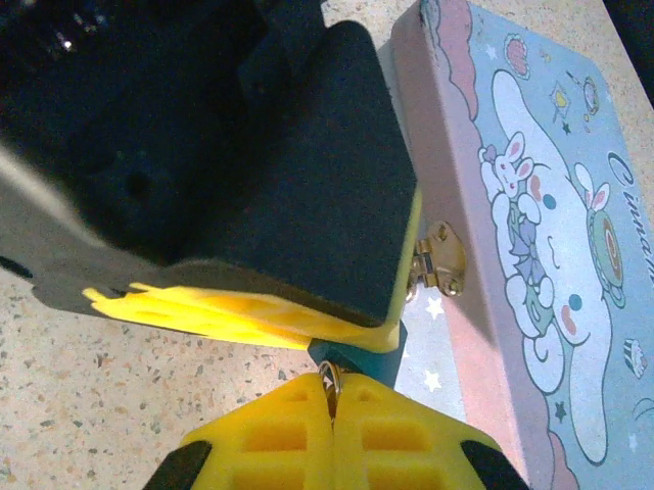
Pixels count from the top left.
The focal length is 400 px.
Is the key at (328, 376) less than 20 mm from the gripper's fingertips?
Yes.
